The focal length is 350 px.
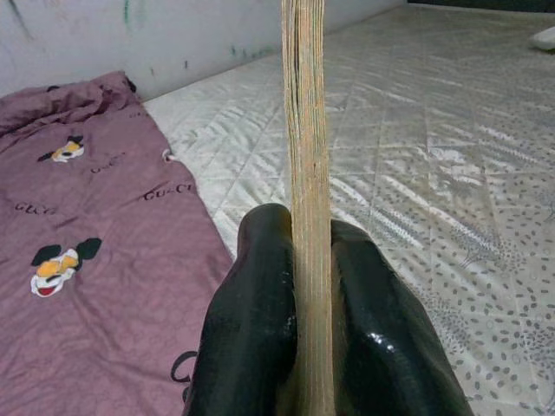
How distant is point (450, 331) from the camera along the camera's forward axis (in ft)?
1.39

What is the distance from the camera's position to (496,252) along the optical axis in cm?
49.5

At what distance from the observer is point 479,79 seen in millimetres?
906

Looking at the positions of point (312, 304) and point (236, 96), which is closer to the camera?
point (312, 304)

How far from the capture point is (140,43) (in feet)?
3.78

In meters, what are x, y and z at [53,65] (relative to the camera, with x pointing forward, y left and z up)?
(1.063, 0.684, 0.430)

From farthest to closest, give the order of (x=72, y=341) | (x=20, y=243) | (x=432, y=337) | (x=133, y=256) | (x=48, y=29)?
(x=48, y=29) → (x=20, y=243) → (x=133, y=256) → (x=72, y=341) → (x=432, y=337)

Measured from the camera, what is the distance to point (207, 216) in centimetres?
65.5

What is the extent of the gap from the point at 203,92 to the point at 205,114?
18.8 cm

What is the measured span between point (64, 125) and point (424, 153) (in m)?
1.01

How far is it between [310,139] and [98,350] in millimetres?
510

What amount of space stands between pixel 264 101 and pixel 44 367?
0.82 meters

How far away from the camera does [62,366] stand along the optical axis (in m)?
0.47

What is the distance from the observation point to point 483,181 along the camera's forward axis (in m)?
0.61

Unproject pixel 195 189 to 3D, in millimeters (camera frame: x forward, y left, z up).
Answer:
(730, 173, 36)

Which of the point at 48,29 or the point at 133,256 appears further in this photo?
the point at 48,29

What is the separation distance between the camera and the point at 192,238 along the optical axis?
60.1 centimetres

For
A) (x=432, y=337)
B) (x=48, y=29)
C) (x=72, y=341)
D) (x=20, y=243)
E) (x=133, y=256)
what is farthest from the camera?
(x=48, y=29)

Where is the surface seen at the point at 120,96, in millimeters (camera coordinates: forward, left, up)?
(1087, 489, 343)

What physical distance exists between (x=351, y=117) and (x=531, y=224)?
1.543ft

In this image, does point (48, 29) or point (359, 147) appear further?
point (48, 29)

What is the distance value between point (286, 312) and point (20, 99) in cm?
126.7

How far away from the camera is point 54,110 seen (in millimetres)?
1048
